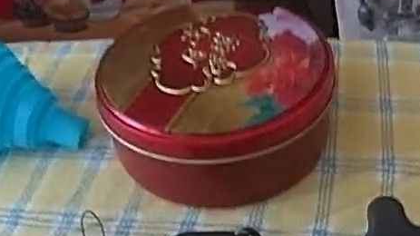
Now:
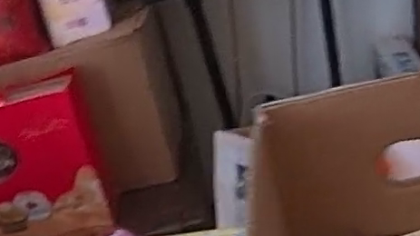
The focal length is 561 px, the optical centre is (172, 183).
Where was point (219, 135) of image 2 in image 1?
out of view
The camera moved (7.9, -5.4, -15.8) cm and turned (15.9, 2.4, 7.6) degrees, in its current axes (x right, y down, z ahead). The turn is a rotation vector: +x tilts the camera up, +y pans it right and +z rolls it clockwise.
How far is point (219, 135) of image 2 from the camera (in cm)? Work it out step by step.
Same point in image 1: out of view, so can't triangulate
Depth ≈ 86.8 cm
